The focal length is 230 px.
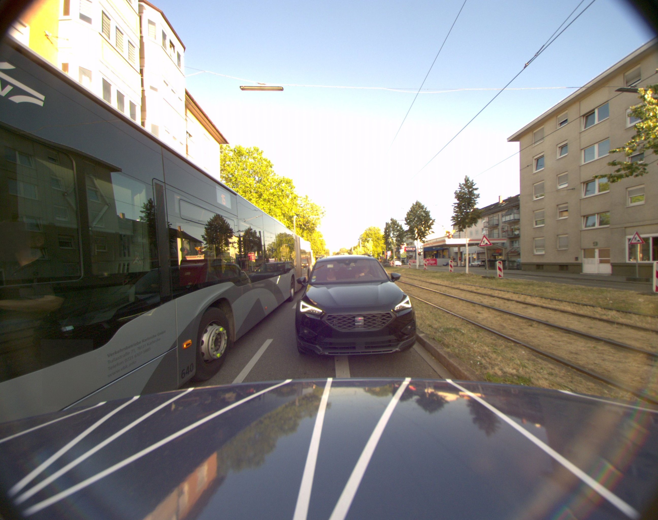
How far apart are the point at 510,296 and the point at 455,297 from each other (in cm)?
220

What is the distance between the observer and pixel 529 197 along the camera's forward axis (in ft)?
77.6

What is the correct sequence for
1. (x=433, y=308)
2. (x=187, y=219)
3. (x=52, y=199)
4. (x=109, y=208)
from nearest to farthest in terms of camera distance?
(x=52, y=199) < (x=109, y=208) < (x=187, y=219) < (x=433, y=308)

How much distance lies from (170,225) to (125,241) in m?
0.49

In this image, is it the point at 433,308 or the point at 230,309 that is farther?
the point at 433,308

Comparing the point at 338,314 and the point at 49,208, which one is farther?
the point at 338,314

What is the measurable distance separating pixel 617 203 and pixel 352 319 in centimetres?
2474

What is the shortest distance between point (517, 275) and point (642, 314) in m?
17.0

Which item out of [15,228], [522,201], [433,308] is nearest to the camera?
[15,228]

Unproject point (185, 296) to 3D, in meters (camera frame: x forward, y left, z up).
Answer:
(2.92, 1.84, -0.43)

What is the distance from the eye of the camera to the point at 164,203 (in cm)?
232

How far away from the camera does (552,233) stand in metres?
21.3

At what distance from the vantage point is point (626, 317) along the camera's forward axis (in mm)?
5932

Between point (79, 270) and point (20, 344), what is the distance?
584 mm

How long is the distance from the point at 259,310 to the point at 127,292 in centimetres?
335

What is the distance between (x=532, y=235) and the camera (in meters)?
23.3

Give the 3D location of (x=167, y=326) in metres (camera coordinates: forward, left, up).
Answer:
(2.30, 1.62, -0.63)

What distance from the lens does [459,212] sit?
17.6 metres

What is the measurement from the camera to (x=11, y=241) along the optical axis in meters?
1.27

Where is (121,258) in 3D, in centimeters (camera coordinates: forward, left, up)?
(184, 167, 4)

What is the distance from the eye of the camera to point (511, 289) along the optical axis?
36.7ft

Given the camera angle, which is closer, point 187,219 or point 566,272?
point 187,219

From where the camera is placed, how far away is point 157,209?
2.23 m
